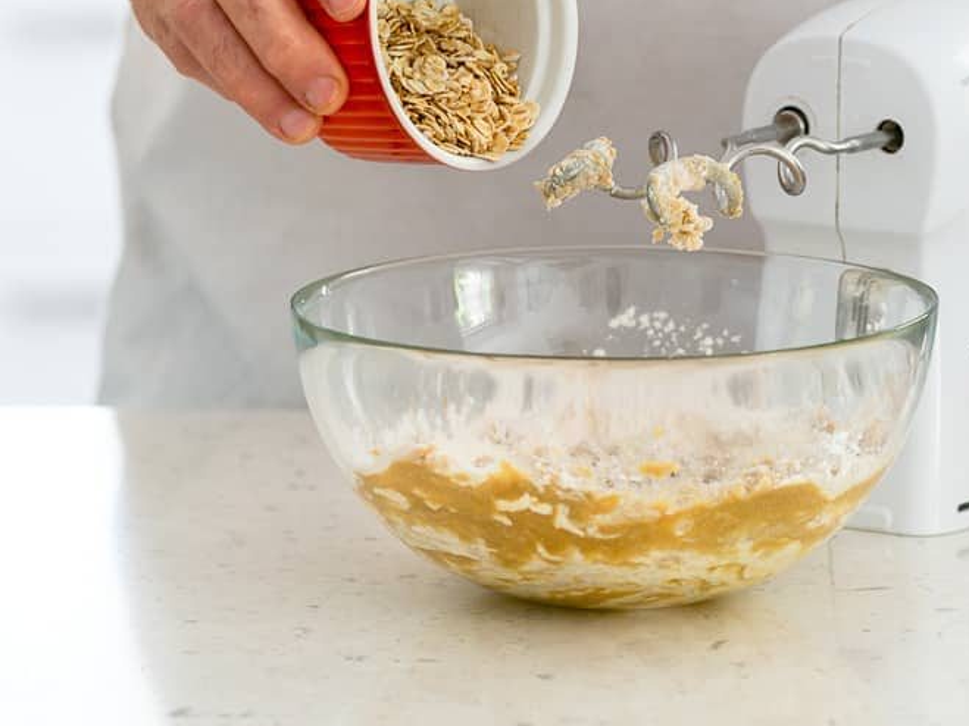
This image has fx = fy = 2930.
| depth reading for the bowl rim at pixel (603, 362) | 0.957 m. |
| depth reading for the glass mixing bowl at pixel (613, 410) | 0.960 m. |
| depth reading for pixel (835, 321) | 1.086 m. |
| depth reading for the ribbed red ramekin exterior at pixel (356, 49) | 1.020 m. |
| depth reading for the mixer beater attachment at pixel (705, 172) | 1.049 m. |
